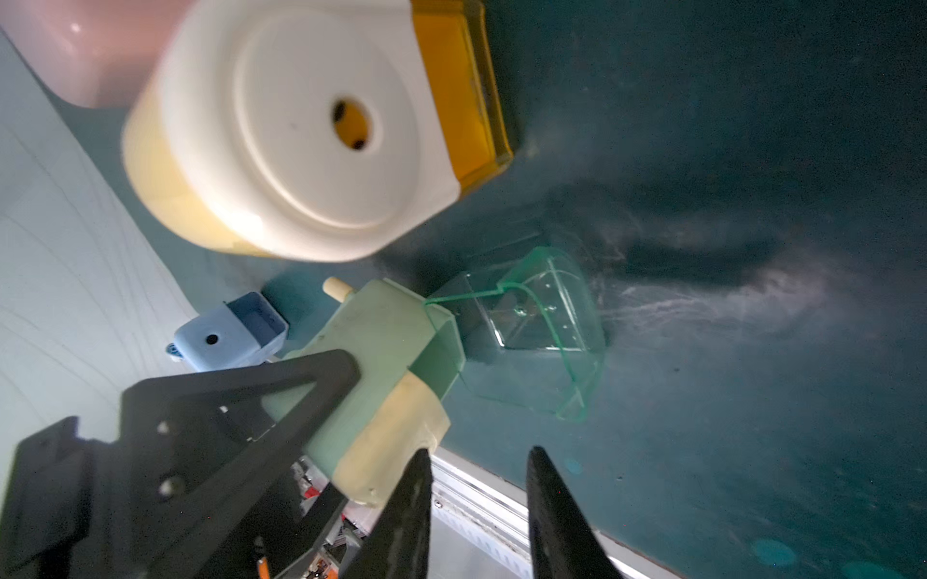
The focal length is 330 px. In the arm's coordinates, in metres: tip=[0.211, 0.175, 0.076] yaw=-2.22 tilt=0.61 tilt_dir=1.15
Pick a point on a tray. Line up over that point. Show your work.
Tray: at (542, 340)
Spot straight below the gripper: (561, 331)
Offset right in the image ≈ -0.008 m
Offset up in the image ≈ -0.010 m
Image right, in the arm's axes = (cos(yaw), sin(yaw)) = (cos(-2.22), sin(-2.22)) = (-0.605, -0.797)
Image up, in the arm's axes = (-sin(yaw), cos(yaw)) = (0.797, -0.605)
Move = offset right × image right + offset up × image up = -0.008 × (-0.605, -0.797) + (-0.010) × (0.797, -0.605) = (-0.003, 0.012) m
Goal = tip + move = (0.211, 0.175) + (-0.003, 0.012) = (0.208, 0.187) m
Distance to move = √((-0.003)² + 0.012²) = 0.012 m
Already lined up (within 0.02 m)? 0.012 < 0.02, so yes
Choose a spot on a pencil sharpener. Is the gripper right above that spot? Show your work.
Pencil sharpener: at (381, 330)
Spot straight below the gripper: (561, 331)
Offset right in the image ≈ -0.071 m
Offset up in the image ≈ -0.006 m
Image right, in the arm's axes = (cos(yaw), sin(yaw)) = (cos(-2.22), sin(-2.22)) = (-0.605, -0.797)
Image up, in the arm's axes = (-sin(yaw), cos(yaw)) = (0.797, -0.605)
Move = offset right × image right + offset up × image up = -0.071 × (-0.605, -0.797) + (-0.006) × (0.797, -0.605) = (0.038, 0.060) m
Goal = tip + move = (0.211, 0.175) + (0.038, 0.060) = (0.249, 0.235) m
Distance to move = √(0.038² + 0.060²) = 0.071 m
Lined up (within 0.02 m)? 0.071 ≥ 0.02, so no
